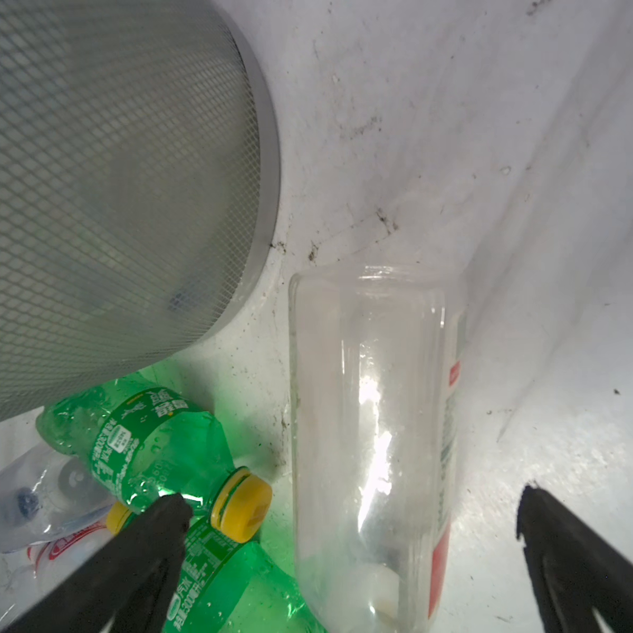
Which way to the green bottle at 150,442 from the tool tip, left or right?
Left.
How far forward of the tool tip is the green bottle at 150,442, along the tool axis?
Around 7.9 cm.
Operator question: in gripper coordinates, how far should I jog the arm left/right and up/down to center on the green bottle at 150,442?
Left by 11.0 cm and down by 5.9 cm.
